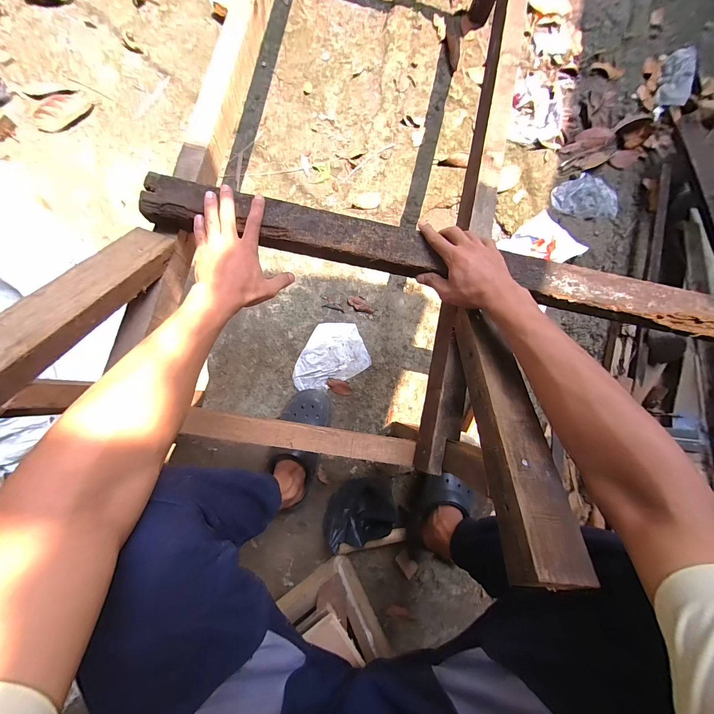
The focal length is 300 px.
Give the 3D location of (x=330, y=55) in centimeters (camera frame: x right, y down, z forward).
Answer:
(-7.6, -86.8, 86.4)

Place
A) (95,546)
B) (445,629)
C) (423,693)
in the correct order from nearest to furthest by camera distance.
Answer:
(95,546)
(423,693)
(445,629)

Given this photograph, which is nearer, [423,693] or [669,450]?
[669,450]

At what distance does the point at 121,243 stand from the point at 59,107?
71.2 cm

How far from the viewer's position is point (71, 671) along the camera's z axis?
0.15m

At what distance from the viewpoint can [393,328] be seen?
2.584 feet

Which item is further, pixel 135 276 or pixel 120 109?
pixel 120 109

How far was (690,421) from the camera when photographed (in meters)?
0.78

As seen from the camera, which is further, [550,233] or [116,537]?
[550,233]

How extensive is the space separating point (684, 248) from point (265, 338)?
1.20 meters

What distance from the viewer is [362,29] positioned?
2.924 feet

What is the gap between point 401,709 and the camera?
1.132 ft

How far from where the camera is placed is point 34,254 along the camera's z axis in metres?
0.64

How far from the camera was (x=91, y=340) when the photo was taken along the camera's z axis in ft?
2.04

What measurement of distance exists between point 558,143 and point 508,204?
257 mm

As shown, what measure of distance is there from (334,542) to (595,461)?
55.2 cm

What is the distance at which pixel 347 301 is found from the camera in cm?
78.4

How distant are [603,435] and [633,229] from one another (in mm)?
989

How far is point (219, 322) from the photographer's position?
0.32 meters

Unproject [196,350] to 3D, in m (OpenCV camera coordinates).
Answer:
(-0.157, -0.006, 0.293)

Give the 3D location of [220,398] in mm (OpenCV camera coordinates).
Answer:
(-330, 100, 724)

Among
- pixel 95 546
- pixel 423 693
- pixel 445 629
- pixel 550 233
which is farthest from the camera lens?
pixel 550 233

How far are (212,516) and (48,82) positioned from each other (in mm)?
1184
